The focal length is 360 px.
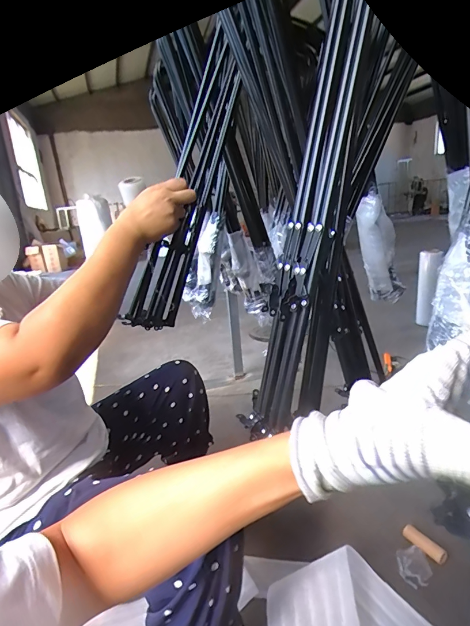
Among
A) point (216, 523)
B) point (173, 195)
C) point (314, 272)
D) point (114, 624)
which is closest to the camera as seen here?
point (216, 523)

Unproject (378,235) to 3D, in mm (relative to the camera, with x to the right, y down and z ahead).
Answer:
(346, -188, 870)

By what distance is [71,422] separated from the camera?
0.703 meters

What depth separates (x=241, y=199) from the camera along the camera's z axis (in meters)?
0.794

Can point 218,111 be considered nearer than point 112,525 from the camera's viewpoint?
No

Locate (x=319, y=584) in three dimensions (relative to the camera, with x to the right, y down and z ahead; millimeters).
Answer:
(187, 598, 793)

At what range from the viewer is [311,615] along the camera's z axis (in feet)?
2.514

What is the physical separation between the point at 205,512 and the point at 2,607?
0.384 ft

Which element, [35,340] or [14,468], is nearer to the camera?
[35,340]

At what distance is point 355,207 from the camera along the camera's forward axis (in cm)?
71.6

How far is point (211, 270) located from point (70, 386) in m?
0.449

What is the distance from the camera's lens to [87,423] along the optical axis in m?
0.760

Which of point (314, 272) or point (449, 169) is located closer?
point (314, 272)

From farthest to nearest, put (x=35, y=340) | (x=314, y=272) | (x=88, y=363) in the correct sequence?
(x=88, y=363), (x=35, y=340), (x=314, y=272)

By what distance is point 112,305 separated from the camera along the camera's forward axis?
0.501 meters

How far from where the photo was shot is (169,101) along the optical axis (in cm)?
121.6

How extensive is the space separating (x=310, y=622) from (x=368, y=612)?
0.446 ft

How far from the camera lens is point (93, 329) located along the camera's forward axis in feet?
1.616

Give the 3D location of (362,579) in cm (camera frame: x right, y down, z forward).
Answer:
(29.0, 60.5, 81.8)

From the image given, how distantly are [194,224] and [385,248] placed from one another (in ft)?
1.627

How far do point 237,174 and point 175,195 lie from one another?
288 millimetres

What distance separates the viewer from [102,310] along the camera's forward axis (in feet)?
1.598

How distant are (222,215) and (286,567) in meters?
0.921
